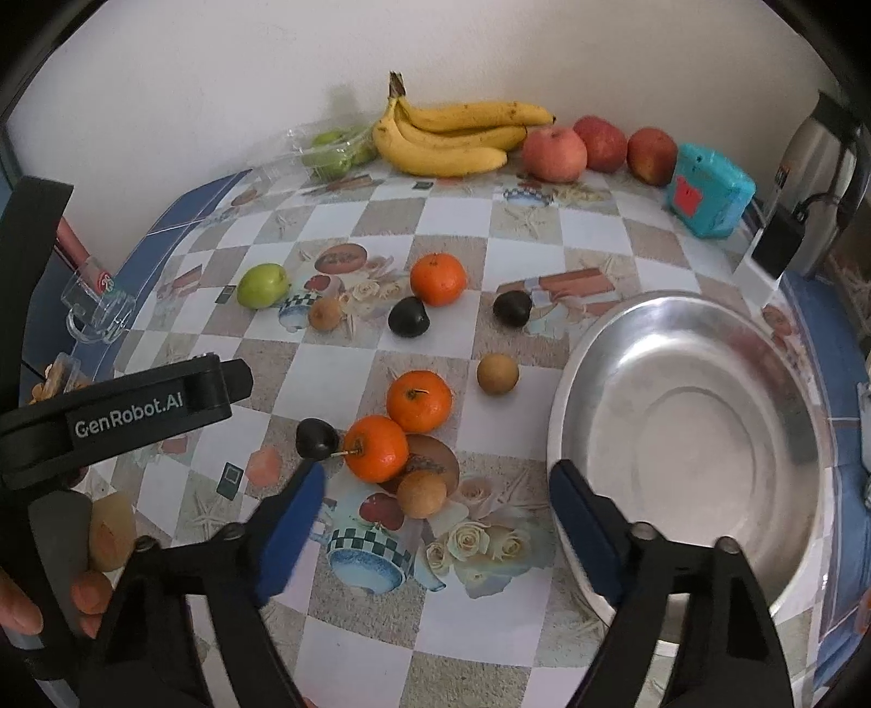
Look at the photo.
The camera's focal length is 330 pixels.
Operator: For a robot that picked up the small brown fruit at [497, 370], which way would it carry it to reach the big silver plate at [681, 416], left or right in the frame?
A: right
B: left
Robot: A
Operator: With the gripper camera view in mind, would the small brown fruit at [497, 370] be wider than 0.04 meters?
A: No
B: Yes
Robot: A
